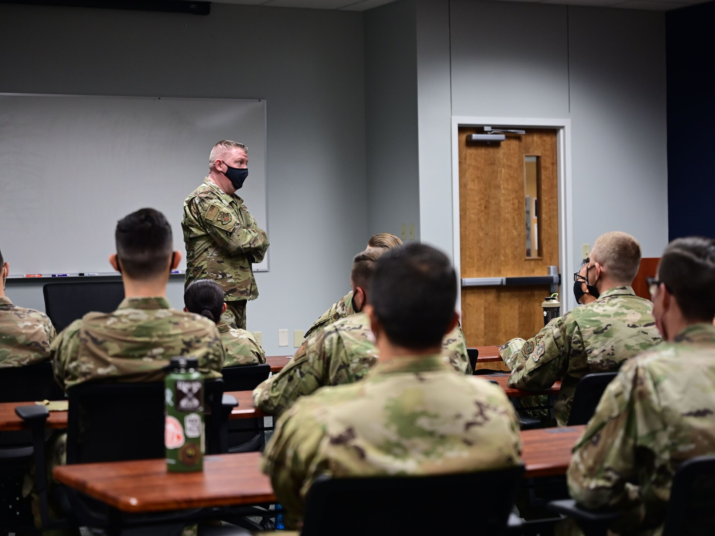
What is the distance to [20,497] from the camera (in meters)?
2.98

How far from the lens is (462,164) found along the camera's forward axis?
695 centimetres

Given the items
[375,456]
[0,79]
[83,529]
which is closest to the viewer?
[375,456]

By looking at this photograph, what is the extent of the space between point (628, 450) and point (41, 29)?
5947 millimetres

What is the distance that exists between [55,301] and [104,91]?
1.66 meters

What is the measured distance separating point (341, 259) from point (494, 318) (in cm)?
136

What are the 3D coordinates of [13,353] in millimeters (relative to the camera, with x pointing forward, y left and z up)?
(3095, 1217, -302)

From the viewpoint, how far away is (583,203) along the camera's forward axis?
7.33 meters

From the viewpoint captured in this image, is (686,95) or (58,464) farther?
(686,95)

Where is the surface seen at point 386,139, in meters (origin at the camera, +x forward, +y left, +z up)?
(7.12, -0.24, 1.05)

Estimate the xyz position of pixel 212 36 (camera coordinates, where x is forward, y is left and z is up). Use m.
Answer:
(6.89, 1.14, 1.82)

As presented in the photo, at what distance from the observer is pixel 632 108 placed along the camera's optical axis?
24.7ft

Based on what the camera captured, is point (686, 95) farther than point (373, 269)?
Yes

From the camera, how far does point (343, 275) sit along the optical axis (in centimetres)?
736

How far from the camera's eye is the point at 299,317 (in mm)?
7214

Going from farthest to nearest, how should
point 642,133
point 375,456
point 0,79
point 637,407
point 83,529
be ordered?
point 642,133, point 0,79, point 83,529, point 637,407, point 375,456

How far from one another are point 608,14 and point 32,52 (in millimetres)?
4624

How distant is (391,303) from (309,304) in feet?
18.8

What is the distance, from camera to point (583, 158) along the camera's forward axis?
7.34 metres

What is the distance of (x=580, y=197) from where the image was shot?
24.0 ft

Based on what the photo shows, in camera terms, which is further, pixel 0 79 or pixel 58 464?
pixel 0 79

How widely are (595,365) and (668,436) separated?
1424mm

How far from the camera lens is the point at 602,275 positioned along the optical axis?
331cm
